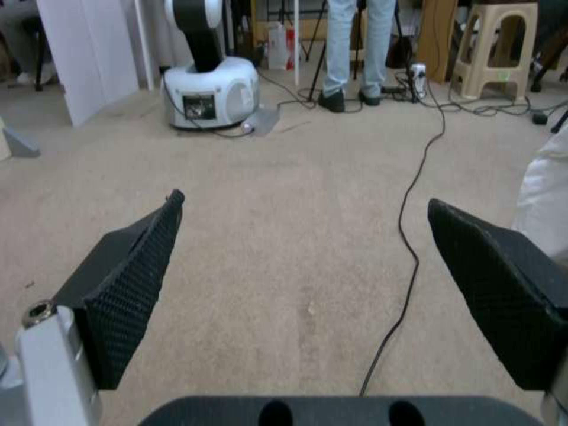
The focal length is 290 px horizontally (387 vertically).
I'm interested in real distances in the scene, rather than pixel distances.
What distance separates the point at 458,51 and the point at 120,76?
2489 millimetres

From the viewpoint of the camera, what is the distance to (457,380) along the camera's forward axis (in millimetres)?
531

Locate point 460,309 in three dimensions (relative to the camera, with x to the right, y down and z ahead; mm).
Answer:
(389, 157, 646)

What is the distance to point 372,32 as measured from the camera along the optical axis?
169.3 centimetres

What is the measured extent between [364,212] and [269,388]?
55.8cm

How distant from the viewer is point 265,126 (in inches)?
58.75

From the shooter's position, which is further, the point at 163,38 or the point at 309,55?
the point at 309,55

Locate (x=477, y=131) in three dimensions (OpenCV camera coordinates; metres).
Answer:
(0.970, -0.324, 1.461)

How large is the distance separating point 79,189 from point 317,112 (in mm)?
1231

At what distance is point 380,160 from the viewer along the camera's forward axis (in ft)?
4.042

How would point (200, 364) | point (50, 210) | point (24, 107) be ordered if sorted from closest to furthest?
point (200, 364)
point (50, 210)
point (24, 107)

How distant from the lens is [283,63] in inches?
103.70

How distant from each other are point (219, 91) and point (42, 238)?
861mm

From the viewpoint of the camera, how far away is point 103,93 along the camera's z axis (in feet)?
6.313

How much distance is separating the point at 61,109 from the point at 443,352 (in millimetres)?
2442

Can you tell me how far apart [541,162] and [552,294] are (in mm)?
839

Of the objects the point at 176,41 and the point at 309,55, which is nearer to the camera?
the point at 176,41

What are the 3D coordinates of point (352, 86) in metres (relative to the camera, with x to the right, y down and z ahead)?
(0.492, -0.712, 2.123)

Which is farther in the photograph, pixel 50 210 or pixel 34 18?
pixel 34 18

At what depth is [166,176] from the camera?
3.879ft

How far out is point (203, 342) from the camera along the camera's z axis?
0.614 metres

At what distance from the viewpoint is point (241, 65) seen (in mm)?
1543

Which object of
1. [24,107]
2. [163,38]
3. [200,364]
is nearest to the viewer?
[200,364]
